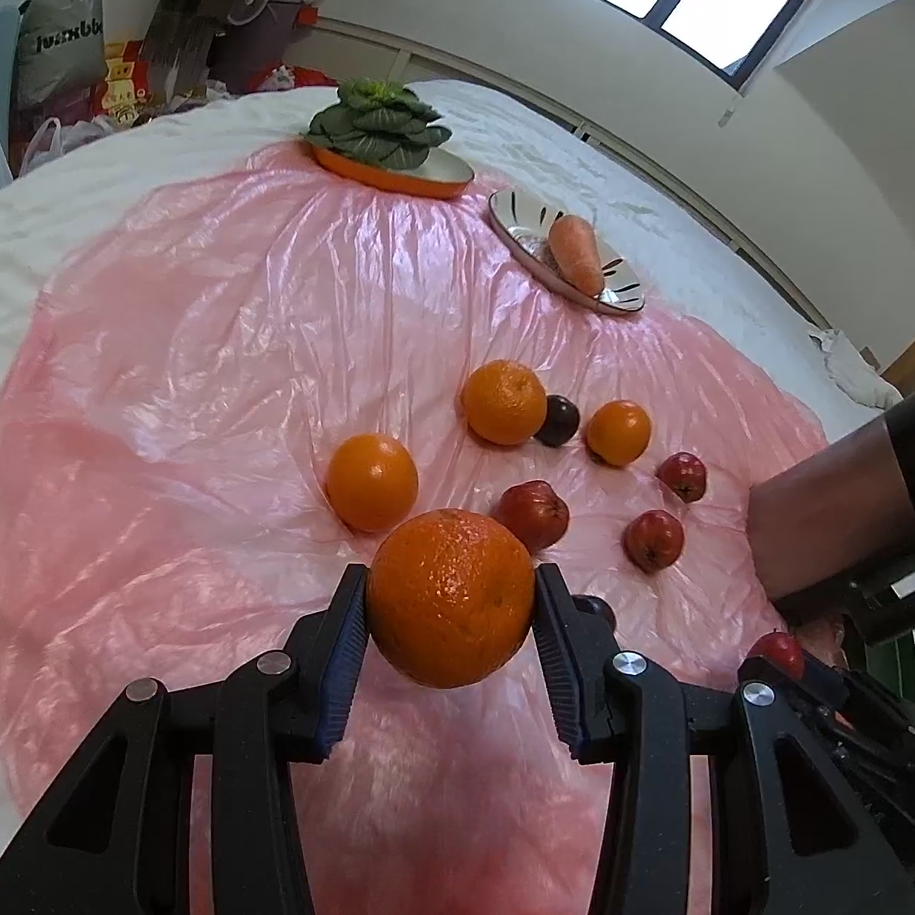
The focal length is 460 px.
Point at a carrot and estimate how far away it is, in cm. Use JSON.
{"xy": [570, 238], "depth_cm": 38.8}
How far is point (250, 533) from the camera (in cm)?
14.5
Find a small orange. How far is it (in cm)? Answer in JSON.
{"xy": [451, 582], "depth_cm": 9.6}
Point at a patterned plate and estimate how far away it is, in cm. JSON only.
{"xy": [521, 218], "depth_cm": 45.6}
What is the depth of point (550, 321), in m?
0.32
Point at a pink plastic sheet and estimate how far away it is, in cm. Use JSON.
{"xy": [270, 312], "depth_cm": 20.0}
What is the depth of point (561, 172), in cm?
66.4
